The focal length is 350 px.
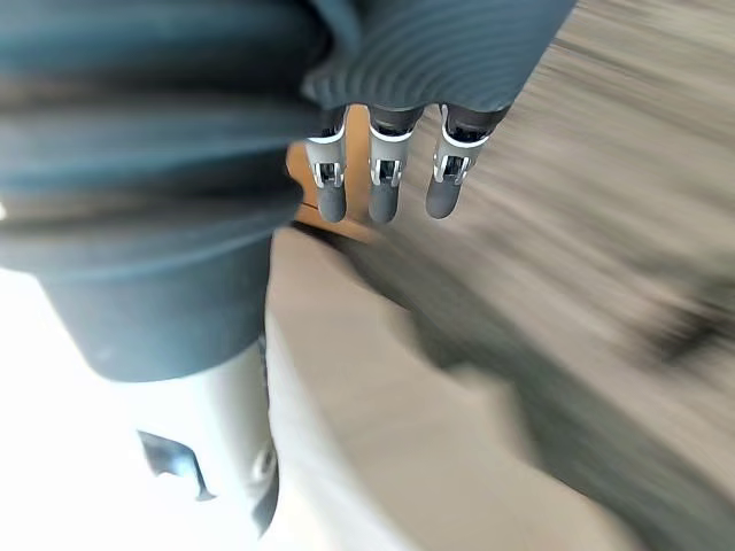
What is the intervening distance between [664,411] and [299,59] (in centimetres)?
61.1

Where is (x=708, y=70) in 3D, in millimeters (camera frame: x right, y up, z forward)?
(472, 295, 450)

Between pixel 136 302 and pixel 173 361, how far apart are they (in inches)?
0.90

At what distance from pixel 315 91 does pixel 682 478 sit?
636mm

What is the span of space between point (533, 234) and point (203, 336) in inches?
23.84

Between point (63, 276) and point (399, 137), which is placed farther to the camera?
point (399, 137)

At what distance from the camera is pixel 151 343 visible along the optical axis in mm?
75

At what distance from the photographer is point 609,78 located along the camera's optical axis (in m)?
0.522

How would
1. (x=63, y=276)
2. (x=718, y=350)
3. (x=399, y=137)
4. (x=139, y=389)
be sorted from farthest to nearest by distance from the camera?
(x=718, y=350), (x=399, y=137), (x=139, y=389), (x=63, y=276)

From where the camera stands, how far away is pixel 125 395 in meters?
0.103

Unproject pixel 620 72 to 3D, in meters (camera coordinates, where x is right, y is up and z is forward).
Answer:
(0.393, 0.324, 0.513)

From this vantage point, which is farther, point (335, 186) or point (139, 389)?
point (335, 186)

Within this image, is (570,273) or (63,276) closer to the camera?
(63,276)

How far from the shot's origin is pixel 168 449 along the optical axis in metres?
0.120

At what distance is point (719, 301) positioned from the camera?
42.9 centimetres

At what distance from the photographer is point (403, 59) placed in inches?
2.51

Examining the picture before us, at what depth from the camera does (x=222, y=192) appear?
0.203ft

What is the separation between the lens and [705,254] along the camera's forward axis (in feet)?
1.446

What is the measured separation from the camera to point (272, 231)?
7.1cm

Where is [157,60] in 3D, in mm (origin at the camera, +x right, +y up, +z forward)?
(-26, 30, 44)

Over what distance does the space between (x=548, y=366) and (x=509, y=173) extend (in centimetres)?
33.3

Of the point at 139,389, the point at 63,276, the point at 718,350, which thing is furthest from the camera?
the point at 718,350

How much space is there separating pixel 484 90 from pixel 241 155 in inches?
2.12
